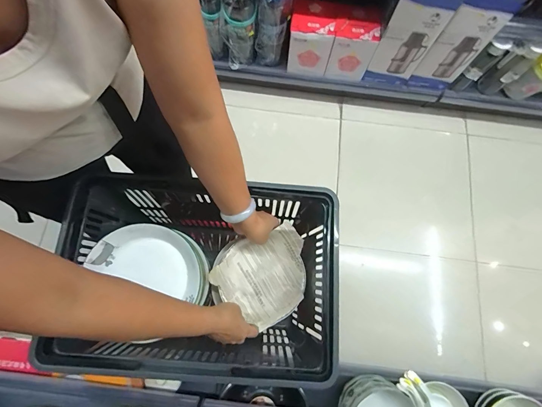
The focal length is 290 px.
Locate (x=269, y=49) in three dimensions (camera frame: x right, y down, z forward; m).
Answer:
(-0.005, -0.609, 1.134)

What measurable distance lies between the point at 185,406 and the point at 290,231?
1.579 ft

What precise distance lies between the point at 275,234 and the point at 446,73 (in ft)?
3.259

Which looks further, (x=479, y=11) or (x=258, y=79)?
(x=258, y=79)

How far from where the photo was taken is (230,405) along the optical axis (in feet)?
2.170

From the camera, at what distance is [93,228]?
0.542 meters

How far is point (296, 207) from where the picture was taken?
1.832 ft

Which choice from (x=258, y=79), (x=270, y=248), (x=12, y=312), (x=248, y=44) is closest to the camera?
(x=12, y=312)

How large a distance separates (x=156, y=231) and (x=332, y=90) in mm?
1043

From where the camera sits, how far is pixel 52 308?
274mm

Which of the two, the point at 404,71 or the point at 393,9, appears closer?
the point at 393,9

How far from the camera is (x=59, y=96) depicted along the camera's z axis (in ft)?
0.791

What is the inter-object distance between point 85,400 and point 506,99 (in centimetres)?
171.9

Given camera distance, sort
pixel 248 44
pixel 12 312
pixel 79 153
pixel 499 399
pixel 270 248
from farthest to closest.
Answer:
pixel 248 44, pixel 499 399, pixel 270 248, pixel 79 153, pixel 12 312

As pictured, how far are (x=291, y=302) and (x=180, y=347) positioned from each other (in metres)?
0.224

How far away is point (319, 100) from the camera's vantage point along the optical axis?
1.324m

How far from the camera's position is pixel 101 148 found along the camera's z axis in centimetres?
41.1

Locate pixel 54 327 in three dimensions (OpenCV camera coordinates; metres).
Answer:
(-0.209, 0.119, 0.275)

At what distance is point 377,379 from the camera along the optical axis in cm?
82.1

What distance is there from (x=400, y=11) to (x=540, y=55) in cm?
53.8

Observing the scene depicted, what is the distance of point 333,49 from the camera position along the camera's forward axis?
42.44 inches

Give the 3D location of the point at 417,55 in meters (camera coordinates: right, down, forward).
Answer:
(0.534, -0.537, 1.044)

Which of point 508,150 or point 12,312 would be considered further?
point 508,150
